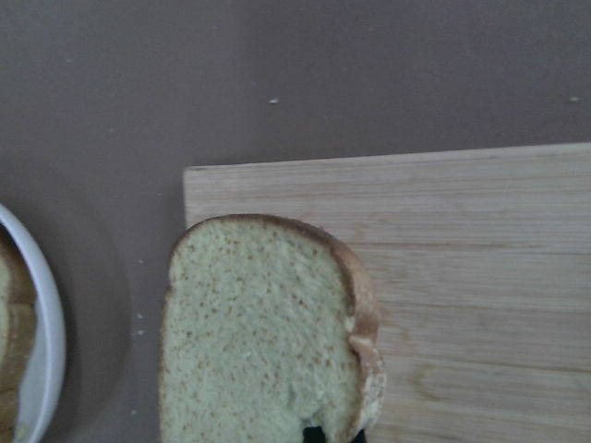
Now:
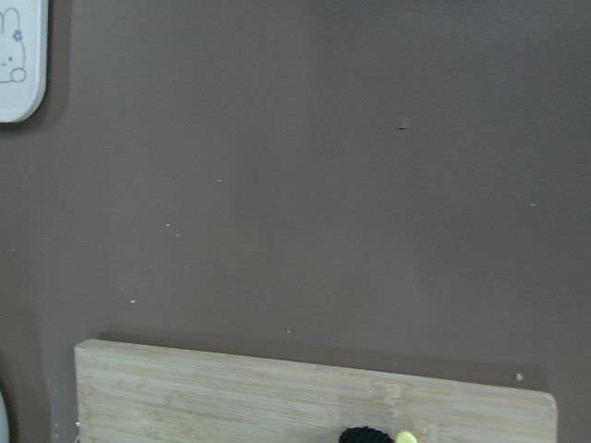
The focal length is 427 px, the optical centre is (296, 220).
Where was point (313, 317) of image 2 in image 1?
out of view
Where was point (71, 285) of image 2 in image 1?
[168, 96]
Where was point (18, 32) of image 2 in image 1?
out of view
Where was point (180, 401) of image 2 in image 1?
[380, 228]
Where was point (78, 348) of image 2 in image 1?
[190, 173]
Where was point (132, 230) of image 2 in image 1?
out of view
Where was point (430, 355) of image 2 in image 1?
out of view
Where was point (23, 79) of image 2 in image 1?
out of view
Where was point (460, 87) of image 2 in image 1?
out of view
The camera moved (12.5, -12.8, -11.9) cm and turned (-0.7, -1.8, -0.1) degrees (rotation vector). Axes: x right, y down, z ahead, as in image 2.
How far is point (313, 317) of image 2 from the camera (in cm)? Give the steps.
Same point in image 1: out of view, so can't triangulate
Estimated depth ≈ 28.5 cm
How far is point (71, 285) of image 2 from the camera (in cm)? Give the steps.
Same point in image 1: (168, 96)
Lens distortion: small
With the camera's turn undone = (168, 96) rotated by (0.7, 1.8, 0.1) degrees = (182, 91)
Disparity in y = 91 - 285 = -194 px
Pixels from centre = 91 - 220 = -129 px
Depth = (focal length * move down - pixels from centre * move ahead) / disparity = (427 * (-12.8) - (-129) * (-11.9)) / (-194) = (-5465.6 - 1535.1) / (-194) = -7000.7 / (-194) = 36.1 cm
